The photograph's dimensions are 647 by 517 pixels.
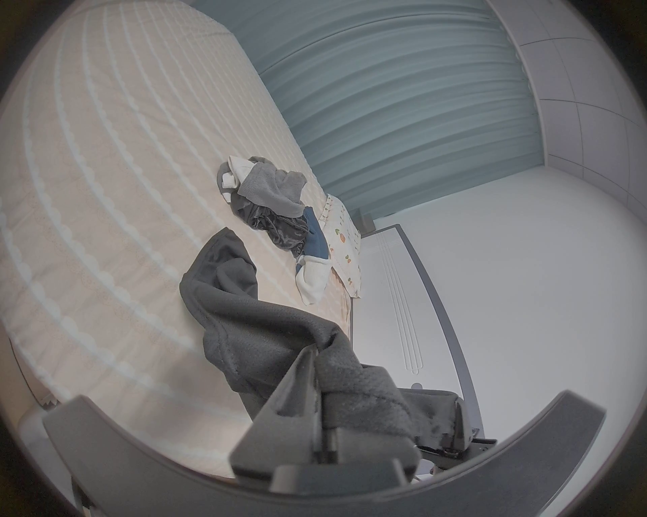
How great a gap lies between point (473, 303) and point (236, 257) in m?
0.889

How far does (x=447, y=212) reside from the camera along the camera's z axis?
1208 millimetres

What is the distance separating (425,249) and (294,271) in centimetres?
87.6

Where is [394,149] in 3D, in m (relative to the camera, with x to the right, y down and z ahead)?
(0.621, -0.941, 1.298)

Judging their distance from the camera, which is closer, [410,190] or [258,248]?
[258,248]

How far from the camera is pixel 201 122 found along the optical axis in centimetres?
32.5

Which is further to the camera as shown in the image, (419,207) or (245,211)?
(419,207)

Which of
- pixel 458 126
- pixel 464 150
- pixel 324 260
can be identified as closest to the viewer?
pixel 324 260

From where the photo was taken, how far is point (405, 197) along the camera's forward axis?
1.542 meters

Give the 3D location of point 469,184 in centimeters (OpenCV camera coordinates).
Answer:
(145.7, -72.8, 133.2)

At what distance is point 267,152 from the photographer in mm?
623

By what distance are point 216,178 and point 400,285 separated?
89.8 cm

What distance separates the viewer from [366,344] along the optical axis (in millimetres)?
697

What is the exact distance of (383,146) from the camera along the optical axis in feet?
4.261

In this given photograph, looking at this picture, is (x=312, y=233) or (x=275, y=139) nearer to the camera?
(x=312, y=233)

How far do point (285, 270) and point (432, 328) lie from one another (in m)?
0.612

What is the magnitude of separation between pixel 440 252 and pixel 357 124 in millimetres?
1196

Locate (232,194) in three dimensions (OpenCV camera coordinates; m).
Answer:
(-0.213, -0.150, 0.370)

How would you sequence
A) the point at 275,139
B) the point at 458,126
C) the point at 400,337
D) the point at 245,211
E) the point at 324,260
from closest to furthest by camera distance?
1. the point at 245,211
2. the point at 324,260
3. the point at 400,337
4. the point at 275,139
5. the point at 458,126

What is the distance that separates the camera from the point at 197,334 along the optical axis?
223 millimetres

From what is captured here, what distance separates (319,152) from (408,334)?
1505 millimetres

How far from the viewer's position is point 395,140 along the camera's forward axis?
125.1cm

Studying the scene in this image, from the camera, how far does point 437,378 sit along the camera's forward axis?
45.1 cm
